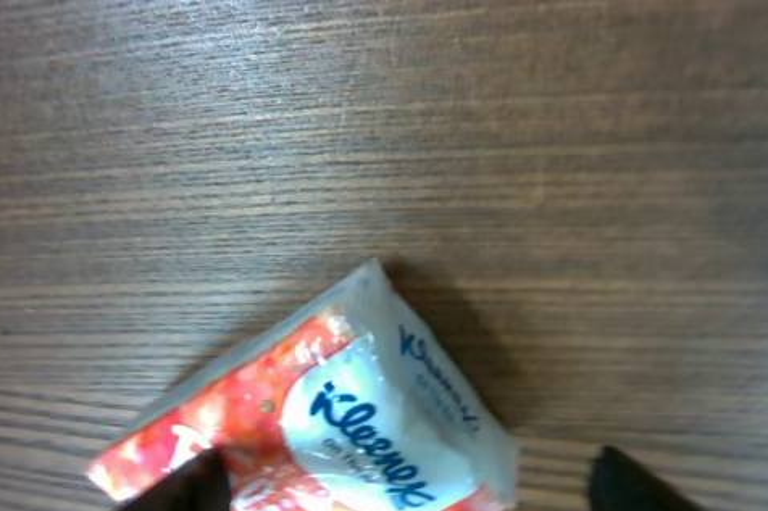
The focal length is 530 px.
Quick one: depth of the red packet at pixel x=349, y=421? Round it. 9 cm
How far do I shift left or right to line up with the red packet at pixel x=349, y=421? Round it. 1 cm left
